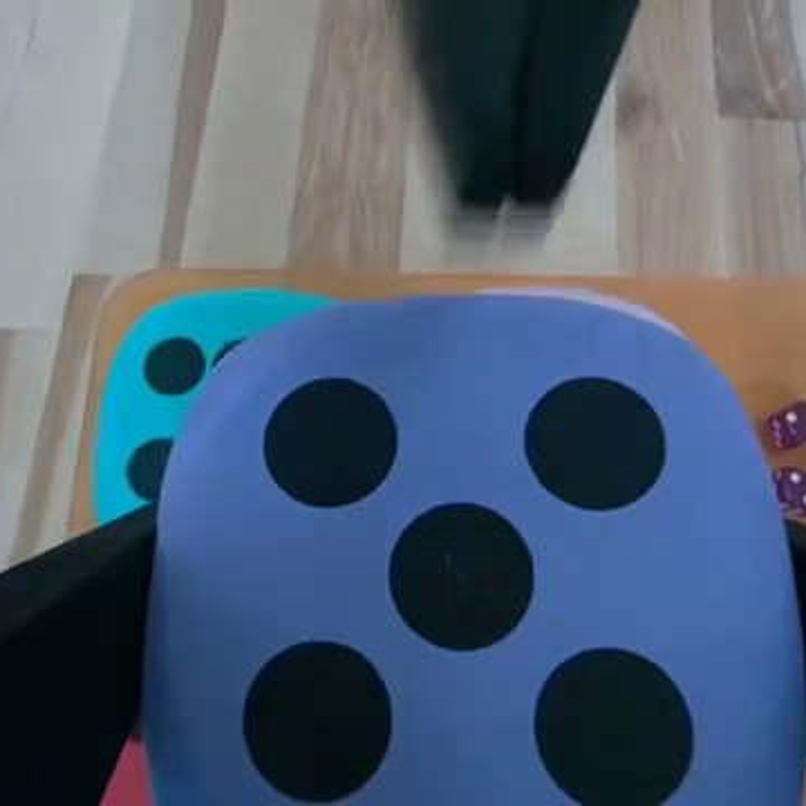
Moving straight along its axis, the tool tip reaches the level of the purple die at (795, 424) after 14 cm.
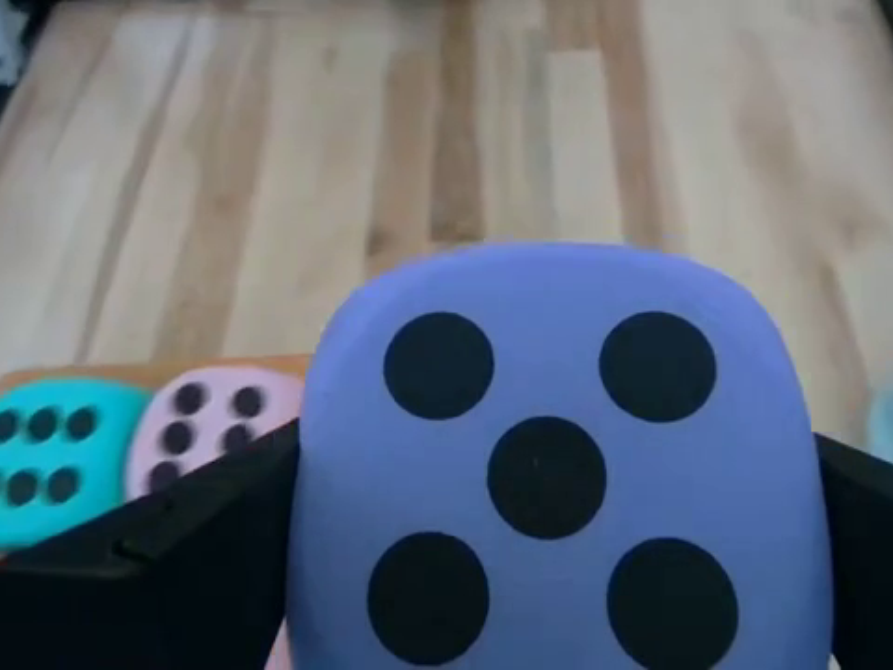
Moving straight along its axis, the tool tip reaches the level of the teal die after 14 cm.
